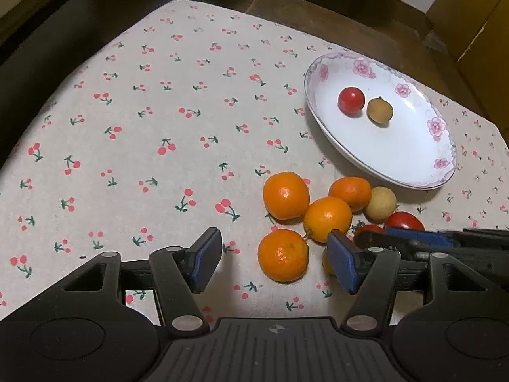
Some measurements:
distance camera the tan fruit near (381, 206)
Use mm. No need to be exact. Number only.
232
I'm about to grab the red tomato near (351, 97). How wide is it in mm? No need to be exact. Number only.
28
I'd like to know the distance between the cherry-print cloth near (159, 144) and the red tomato near (351, 97). Use mm. No need to be exact. Number only.
190
